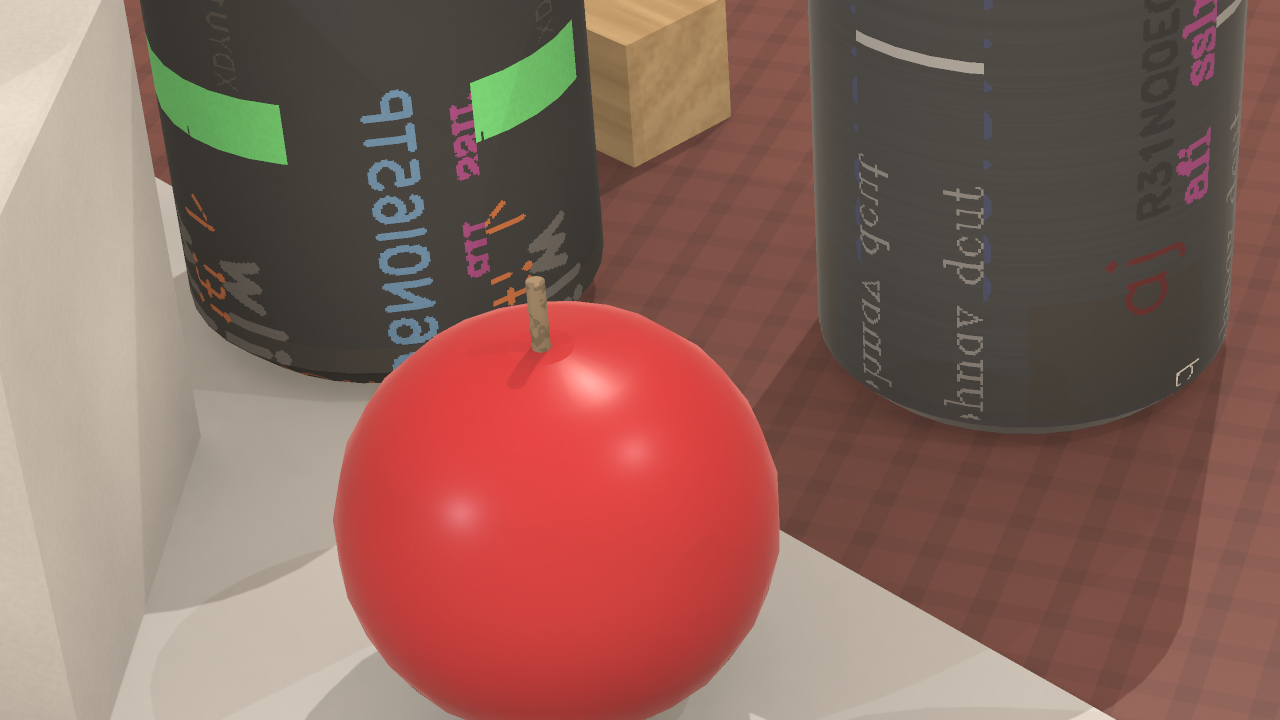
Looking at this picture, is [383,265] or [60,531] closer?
[60,531]

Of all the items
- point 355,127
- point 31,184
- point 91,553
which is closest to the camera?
point 31,184

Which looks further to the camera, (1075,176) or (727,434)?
(1075,176)

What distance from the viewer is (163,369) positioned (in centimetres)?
44.4

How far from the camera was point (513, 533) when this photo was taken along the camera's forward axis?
368 millimetres

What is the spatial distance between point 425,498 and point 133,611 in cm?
7.1

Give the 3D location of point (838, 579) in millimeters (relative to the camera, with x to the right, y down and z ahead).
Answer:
(29, 32, 427)

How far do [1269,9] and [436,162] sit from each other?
19.7 centimetres

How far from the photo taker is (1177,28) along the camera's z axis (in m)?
0.419

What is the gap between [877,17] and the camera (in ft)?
1.388

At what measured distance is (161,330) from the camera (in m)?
0.443

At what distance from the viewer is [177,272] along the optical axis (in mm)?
510

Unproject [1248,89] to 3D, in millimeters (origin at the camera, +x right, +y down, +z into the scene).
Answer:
(112, -50, 543)

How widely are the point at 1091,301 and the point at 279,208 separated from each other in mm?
125

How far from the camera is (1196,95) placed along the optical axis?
42.8 cm

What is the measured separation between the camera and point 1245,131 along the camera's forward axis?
1.739 feet

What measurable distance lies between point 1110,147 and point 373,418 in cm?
11.7
